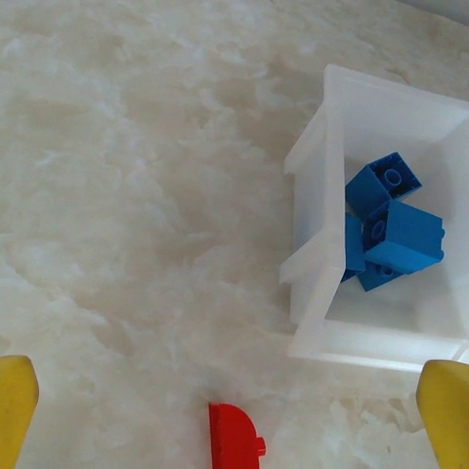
Need depth of the blue brick seen at x=403, y=234 from the camera. Use millimetres.
about 240 mm
Determine whether the blue brick seen at x=403, y=234 is narrower than 90 mm. Yes or no?
yes
What's the distance between the red curved lego seen at x=237, y=448 and the blue brick seen at x=403, y=234 in millimetres?
about 158 mm
